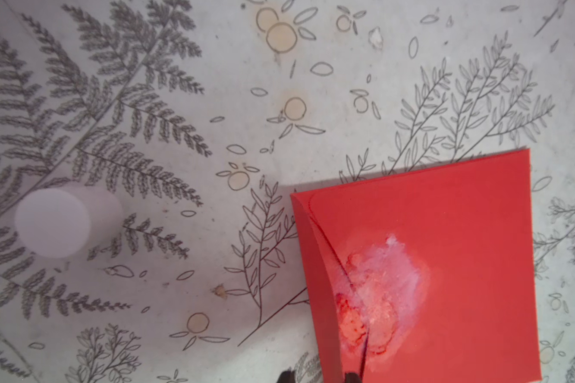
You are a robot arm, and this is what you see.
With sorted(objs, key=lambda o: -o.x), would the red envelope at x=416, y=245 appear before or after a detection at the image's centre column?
before

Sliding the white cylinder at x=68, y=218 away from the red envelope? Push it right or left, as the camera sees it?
left

